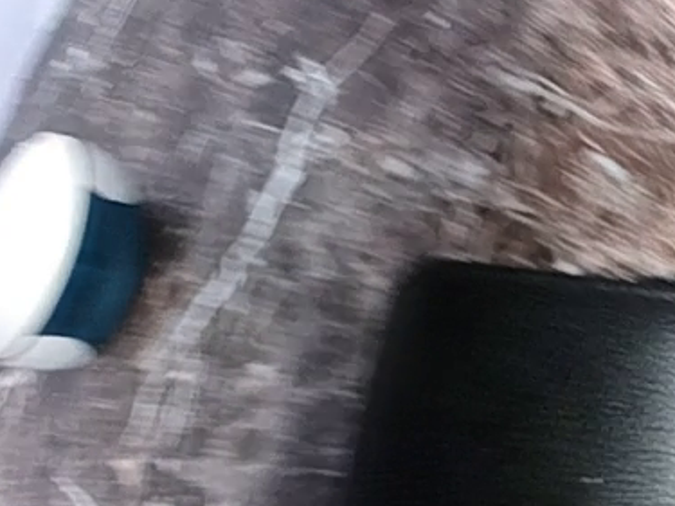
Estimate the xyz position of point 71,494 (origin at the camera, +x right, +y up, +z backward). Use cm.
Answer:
(-14.1, -12.3, -28.5)

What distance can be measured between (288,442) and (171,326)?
88 mm

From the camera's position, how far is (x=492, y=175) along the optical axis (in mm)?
212

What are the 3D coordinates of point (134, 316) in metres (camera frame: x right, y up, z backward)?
(-0.102, -0.030, -0.296)

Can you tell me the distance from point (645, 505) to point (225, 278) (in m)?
0.193

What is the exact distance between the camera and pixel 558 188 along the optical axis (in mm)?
196

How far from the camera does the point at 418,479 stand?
0.156 meters

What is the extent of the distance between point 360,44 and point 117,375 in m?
0.196

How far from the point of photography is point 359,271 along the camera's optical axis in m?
0.230

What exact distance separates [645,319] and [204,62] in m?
0.275

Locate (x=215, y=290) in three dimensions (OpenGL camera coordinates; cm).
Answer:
(-5.4, -1.6, -26.8)

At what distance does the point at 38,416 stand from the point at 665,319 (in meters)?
0.323

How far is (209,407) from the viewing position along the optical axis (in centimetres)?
24.9

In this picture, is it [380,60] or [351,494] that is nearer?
[351,494]

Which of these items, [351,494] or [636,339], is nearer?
[636,339]

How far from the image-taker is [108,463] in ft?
0.902

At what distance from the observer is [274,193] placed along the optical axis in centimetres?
26.7

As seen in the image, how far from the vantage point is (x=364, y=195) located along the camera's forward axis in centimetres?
23.9

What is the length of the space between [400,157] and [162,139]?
0.155m

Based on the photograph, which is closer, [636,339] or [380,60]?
[636,339]

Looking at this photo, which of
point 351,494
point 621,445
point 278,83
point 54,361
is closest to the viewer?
point 621,445

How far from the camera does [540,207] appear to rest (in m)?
0.197

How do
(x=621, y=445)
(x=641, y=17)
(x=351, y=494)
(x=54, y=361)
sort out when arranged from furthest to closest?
(x=54, y=361) → (x=641, y=17) → (x=351, y=494) → (x=621, y=445)
